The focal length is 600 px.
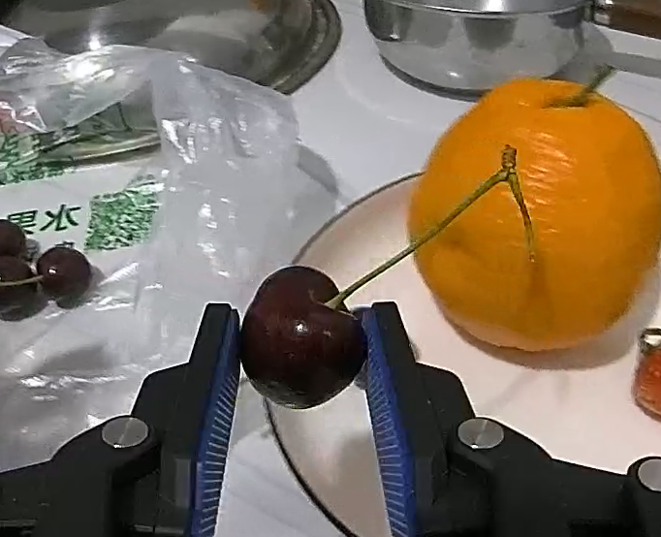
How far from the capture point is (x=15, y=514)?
6.9 cm

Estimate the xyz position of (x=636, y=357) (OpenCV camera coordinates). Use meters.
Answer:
(0.118, 0.038, 0.209)

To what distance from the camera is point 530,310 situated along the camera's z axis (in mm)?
178

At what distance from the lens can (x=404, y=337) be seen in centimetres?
11.2

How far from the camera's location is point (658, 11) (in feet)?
1.03

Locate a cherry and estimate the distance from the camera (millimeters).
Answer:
[301,335], 113 millimeters

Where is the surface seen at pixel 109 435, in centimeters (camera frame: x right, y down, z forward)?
(-3.1, 2.5, 8.1)

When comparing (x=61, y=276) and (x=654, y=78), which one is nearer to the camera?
(x=61, y=276)

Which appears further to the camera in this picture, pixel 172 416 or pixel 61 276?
pixel 61 276

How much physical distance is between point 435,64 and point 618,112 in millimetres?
186

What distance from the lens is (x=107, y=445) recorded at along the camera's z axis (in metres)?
0.08

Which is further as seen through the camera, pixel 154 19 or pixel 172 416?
pixel 154 19

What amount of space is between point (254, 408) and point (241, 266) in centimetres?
5.5

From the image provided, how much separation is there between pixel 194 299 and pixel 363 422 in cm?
7.6

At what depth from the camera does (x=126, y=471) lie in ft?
0.25

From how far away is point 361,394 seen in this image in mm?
215

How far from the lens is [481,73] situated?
33.7 cm

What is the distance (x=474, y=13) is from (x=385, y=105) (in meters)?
0.08
